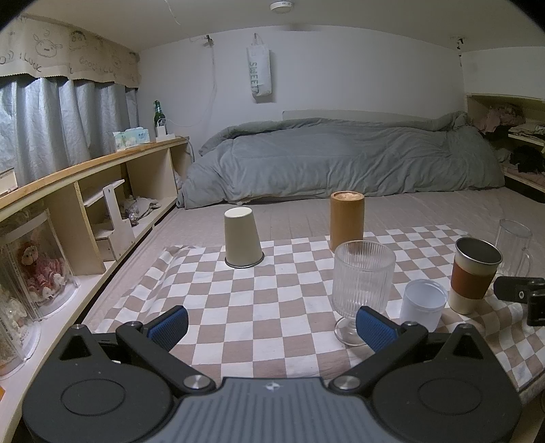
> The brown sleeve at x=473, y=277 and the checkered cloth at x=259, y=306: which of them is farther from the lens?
The checkered cloth
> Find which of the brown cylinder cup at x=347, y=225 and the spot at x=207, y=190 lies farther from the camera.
The spot at x=207, y=190
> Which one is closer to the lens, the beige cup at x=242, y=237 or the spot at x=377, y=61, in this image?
The beige cup at x=242, y=237
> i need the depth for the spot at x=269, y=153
112.8 cm
